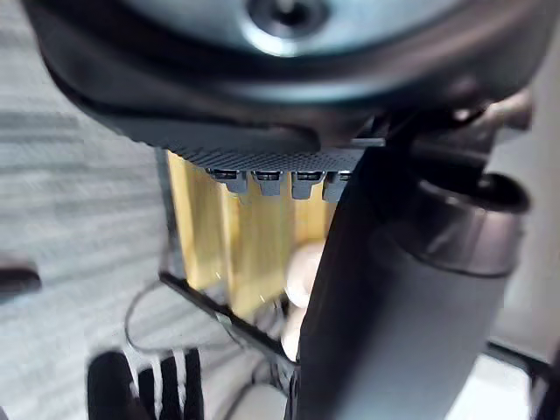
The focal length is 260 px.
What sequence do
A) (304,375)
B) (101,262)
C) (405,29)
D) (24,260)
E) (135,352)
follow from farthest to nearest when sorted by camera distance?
(135,352) → (101,262) → (24,260) → (304,375) → (405,29)

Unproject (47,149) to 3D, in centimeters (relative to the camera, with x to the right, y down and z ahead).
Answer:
(-45.8, -14.1, 48.4)

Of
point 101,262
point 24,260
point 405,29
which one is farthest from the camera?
point 101,262

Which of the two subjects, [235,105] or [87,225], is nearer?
[235,105]

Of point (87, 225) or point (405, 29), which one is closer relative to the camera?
point (405, 29)

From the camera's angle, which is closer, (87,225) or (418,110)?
(418,110)

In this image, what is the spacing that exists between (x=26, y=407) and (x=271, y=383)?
30.72 inches

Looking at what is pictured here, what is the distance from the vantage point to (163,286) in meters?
0.740

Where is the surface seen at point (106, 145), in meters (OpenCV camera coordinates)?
(-0.394, -0.167, 0.554)

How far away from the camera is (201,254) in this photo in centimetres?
64.7

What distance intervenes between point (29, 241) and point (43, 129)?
215 millimetres

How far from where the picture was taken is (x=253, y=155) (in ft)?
0.249

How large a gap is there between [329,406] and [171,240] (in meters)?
0.741

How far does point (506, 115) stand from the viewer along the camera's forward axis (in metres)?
0.044

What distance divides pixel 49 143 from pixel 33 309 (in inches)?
13.29

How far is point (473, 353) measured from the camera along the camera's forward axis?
5.5 cm

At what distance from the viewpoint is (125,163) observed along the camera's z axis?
0.591 metres

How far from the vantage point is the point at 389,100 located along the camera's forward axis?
0.139ft

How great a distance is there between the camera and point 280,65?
0.136 ft

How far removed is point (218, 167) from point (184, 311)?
839 millimetres

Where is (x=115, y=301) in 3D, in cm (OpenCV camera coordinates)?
(-43.8, 19.4, 65.0)

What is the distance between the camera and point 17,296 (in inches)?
19.64

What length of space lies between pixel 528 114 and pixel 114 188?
0.700 m
